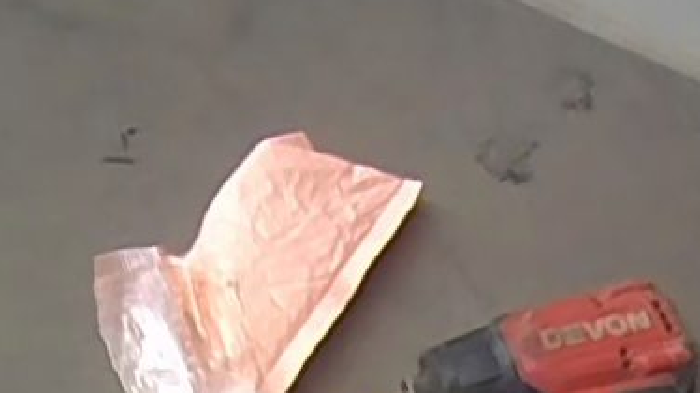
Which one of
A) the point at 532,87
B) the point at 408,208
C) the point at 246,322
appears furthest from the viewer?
the point at 532,87

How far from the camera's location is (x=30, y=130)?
2.141 ft

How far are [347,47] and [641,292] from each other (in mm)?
276

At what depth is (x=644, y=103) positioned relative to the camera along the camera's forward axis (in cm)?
66.9

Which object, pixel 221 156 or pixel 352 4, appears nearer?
pixel 221 156

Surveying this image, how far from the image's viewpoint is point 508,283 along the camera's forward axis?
22.55 inches

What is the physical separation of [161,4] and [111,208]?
18.7 centimetres

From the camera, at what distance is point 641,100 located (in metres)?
0.670

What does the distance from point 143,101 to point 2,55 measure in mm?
117

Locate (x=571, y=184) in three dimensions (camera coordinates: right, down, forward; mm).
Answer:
(121, -6, 622)

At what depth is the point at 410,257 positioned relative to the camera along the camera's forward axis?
0.576 metres

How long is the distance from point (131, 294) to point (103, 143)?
147 mm

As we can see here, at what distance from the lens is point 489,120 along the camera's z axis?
651 millimetres

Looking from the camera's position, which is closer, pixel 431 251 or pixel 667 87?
pixel 431 251

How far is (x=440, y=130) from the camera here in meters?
0.648

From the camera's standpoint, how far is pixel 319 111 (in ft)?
2.121

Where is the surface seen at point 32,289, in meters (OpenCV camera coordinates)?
(-0.165, 0.048, 0.559)

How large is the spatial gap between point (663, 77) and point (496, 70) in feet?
0.325

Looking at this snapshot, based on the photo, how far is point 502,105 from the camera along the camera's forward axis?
66.2 cm

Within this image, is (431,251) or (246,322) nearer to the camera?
(246,322)

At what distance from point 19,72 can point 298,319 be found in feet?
0.959

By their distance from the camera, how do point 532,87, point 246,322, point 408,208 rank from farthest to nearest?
point 532,87
point 408,208
point 246,322

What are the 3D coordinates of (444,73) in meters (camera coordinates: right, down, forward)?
(0.057, -0.074, 0.690)
